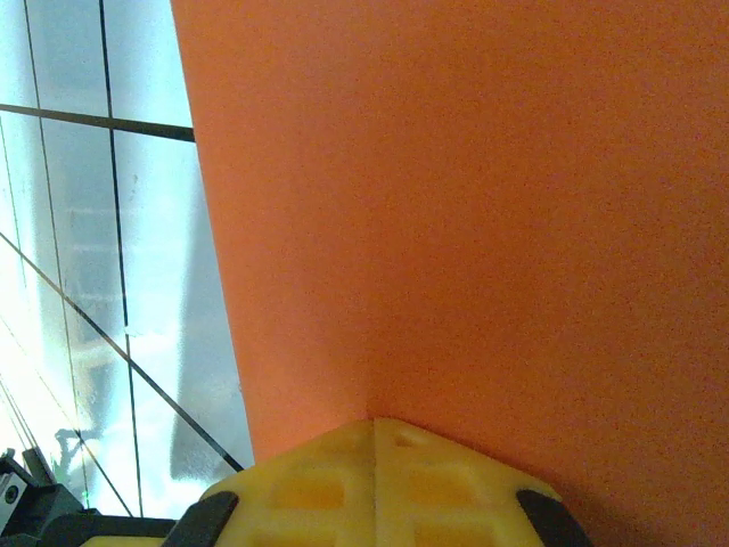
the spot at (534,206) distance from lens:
2.4 inches
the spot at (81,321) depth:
9.5 inches
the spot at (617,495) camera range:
2.4 inches
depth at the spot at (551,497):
2.4 inches
